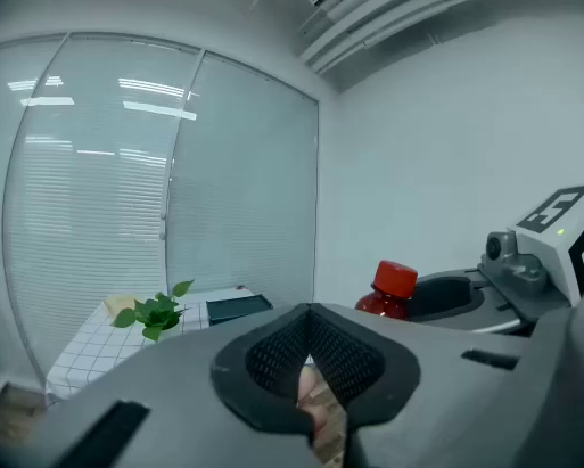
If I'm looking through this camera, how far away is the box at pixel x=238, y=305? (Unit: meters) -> 0.690 meters.
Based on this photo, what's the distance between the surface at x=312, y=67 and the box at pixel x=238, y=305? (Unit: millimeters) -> 2163 millimeters.
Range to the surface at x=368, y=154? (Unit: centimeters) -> 117.8 centimeters.
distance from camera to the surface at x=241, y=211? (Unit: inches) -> 42.9 inches.
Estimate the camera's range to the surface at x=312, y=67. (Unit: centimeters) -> 132.1 centimeters.
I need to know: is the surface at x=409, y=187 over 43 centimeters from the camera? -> Yes.
